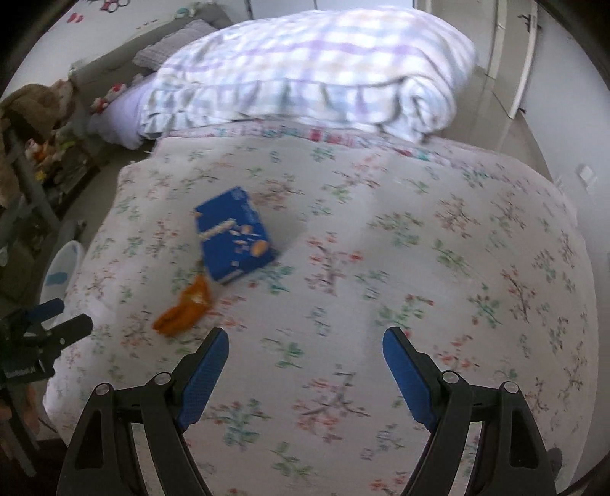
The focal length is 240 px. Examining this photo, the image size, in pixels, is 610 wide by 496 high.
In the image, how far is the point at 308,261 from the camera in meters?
0.207

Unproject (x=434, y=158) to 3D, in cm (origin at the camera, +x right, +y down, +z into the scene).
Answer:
(16.9, -14.6, 25.4)

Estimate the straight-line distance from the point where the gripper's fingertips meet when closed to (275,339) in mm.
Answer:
59

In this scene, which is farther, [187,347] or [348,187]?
[348,187]

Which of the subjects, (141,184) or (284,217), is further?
(141,184)

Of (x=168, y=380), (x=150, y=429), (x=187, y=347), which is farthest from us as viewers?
(x=187, y=347)

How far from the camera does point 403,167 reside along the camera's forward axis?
9.69 inches

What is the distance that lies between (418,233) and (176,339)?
0.810 feet

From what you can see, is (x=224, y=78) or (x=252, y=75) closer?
(x=252, y=75)

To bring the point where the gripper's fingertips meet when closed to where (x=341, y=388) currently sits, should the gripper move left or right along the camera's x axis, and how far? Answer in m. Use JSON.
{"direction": "right", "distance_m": 0.024}

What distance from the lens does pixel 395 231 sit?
20.8 cm

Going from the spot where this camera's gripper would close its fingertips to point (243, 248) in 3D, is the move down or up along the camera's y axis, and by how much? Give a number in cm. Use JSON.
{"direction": "up", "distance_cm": 5.4}

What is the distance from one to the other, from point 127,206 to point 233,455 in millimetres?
365

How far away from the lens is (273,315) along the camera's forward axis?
0.188 metres

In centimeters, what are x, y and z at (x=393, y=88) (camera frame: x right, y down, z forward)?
(9.3, -19.3, 18.5)

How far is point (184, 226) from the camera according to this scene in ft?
0.803

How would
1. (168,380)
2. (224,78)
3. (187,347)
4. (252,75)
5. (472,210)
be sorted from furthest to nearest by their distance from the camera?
(224,78) > (252,75) > (472,210) > (187,347) > (168,380)

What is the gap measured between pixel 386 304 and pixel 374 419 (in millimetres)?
91

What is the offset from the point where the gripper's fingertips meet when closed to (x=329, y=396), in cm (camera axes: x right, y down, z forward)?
(1.6, 5.7, 2.4)

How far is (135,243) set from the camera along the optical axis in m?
0.246

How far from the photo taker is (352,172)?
25.2cm

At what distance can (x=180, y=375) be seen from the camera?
2.76 inches

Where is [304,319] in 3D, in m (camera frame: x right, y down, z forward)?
(-0.002, 0.040, 0.184)

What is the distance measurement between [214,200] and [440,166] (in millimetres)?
276

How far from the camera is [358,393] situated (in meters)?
0.152

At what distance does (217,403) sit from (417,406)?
15.5 centimetres

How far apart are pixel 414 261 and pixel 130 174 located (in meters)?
0.470
